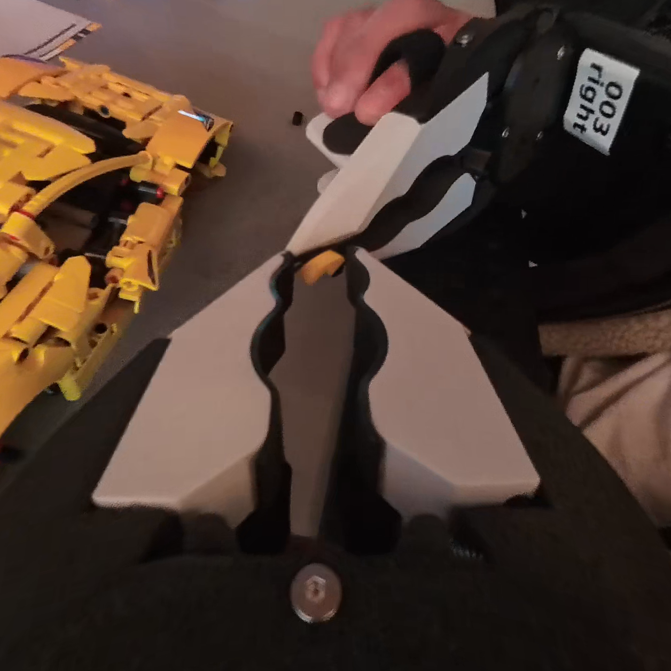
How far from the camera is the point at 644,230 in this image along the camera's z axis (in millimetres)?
242

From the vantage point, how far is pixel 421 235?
188mm

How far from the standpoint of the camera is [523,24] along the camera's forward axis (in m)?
0.155

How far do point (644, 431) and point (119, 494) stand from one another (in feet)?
0.883

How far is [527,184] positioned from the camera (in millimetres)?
296

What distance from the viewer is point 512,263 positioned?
274mm

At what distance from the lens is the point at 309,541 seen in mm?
180

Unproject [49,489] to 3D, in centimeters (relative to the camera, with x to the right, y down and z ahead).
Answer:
(-4.3, 2.2, 6.6)

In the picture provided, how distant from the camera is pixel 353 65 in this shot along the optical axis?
0.165 m

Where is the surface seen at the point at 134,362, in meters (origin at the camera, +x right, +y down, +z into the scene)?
(-0.041, 0.005, 0.088)

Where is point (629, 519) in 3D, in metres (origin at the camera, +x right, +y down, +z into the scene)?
(0.041, 0.025, 0.065)

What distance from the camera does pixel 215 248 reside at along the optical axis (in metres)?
0.243

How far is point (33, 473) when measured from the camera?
2.68 inches

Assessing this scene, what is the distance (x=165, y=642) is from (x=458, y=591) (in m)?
0.033

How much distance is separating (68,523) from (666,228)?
11.36 inches
